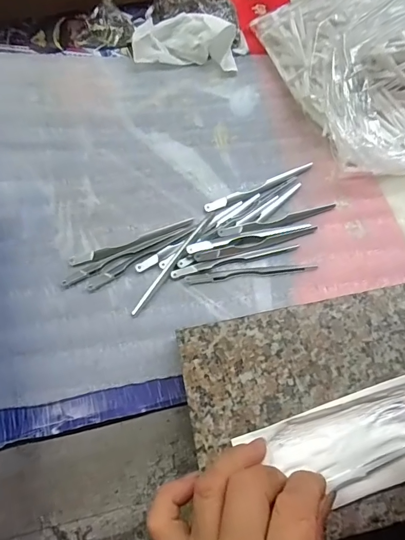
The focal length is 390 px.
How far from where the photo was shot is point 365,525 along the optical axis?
0.705ft

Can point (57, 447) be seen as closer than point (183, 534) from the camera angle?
No

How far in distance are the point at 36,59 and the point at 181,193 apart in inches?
7.20

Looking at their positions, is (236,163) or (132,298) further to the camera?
(236,163)

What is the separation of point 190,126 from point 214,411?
0.252m

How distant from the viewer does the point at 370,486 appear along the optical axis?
21.9 cm

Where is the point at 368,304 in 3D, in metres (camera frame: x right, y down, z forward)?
(0.114, 0.023, 0.266)

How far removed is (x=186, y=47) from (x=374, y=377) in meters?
0.335

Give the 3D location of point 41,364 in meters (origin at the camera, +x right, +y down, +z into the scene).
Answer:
(-0.114, 0.067, 0.277)

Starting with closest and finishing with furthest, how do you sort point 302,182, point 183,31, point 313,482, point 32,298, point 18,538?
1. point 313,482
2. point 18,538
3. point 32,298
4. point 302,182
5. point 183,31

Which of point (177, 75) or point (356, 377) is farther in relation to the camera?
point (177, 75)

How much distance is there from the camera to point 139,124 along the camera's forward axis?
36.0 cm

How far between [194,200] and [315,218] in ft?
0.336

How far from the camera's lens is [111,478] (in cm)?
25.1

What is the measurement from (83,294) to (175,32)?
27.1 centimetres

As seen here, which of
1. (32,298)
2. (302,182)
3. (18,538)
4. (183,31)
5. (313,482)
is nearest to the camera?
(313,482)

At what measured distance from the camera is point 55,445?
26.0cm

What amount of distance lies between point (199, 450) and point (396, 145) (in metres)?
0.298

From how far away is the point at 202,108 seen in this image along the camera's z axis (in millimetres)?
368

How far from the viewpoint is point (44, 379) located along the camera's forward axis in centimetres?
27.3

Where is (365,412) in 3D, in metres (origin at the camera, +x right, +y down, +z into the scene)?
(0.098, 0.085, 0.233)

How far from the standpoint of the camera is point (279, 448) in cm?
22.9

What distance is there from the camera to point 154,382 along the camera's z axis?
0.895 ft
